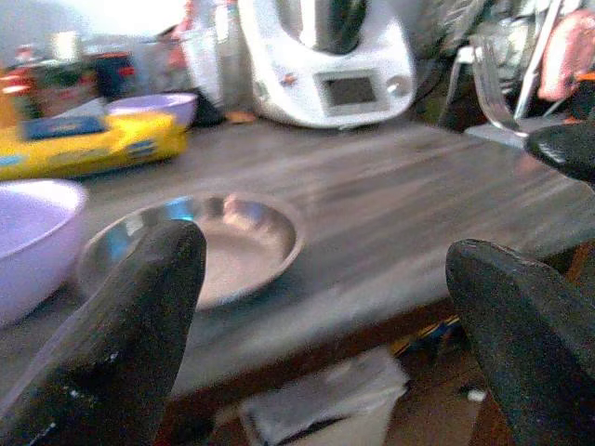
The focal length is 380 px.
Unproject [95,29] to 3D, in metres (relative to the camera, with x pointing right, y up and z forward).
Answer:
(-0.370, 0.349, 0.676)

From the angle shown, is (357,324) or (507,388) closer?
(507,388)

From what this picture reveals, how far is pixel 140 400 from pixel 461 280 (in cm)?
7.6

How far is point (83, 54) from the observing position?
0.637 meters

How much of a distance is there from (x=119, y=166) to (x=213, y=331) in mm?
332

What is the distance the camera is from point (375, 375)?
28.73 inches

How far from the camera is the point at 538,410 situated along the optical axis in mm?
67

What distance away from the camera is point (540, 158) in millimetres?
211

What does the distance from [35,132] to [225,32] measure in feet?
1.347

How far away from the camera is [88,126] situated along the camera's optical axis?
468 millimetres

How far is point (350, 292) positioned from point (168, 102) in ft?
1.768

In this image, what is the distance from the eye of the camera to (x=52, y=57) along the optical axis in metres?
0.602

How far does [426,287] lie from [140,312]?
23.4 centimetres

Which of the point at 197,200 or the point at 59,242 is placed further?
the point at 197,200

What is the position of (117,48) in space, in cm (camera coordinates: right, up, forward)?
(-32.5, 30.9, 66.6)

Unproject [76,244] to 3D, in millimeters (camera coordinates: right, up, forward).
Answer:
(-145, -14, 243)

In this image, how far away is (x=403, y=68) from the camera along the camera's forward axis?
667mm

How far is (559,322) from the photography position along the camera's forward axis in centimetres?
6.4

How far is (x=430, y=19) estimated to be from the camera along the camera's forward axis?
837mm

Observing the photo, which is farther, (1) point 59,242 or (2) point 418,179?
(2) point 418,179

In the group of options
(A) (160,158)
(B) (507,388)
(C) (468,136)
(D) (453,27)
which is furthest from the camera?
(D) (453,27)

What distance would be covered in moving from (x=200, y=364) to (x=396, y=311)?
0.426ft

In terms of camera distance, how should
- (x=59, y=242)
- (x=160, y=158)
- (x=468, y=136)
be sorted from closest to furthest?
(x=59, y=242) → (x=160, y=158) → (x=468, y=136)
